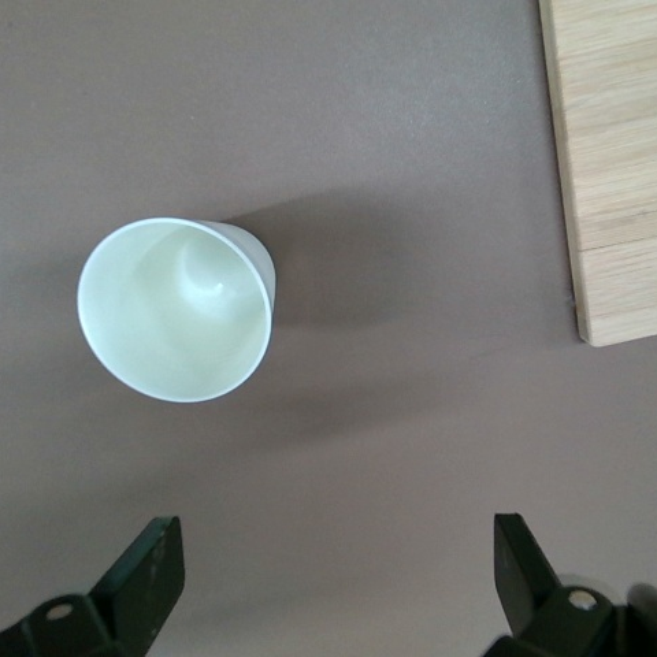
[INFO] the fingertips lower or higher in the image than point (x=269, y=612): higher
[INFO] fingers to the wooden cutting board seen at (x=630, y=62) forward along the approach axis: 0.103 metres
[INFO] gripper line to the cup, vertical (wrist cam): 0.065 metres up
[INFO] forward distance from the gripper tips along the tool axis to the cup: 0.127 metres
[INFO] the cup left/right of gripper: left
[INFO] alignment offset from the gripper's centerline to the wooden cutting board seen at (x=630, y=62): 0.133 metres right and 0.175 metres up
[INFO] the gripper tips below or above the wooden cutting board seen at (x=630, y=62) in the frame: below
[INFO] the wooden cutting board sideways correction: 0.133 metres right
